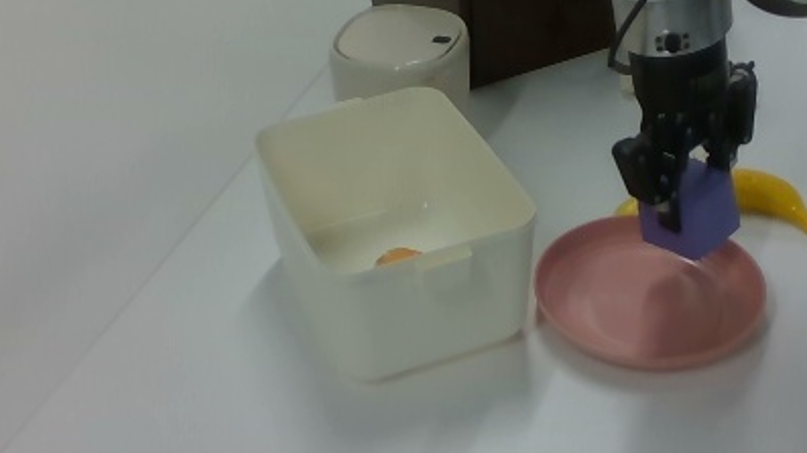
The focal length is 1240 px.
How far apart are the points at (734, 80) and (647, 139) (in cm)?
10.0
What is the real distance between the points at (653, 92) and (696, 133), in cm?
6.7
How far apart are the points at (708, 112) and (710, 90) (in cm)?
4.4
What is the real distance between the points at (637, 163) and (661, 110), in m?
0.045
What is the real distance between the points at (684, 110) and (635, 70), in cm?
4.9
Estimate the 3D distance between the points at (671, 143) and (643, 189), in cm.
4.3
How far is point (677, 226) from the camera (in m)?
1.030
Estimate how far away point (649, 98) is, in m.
0.961
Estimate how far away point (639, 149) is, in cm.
97.6
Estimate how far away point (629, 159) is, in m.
0.970
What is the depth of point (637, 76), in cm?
96.1
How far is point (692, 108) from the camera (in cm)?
95.1
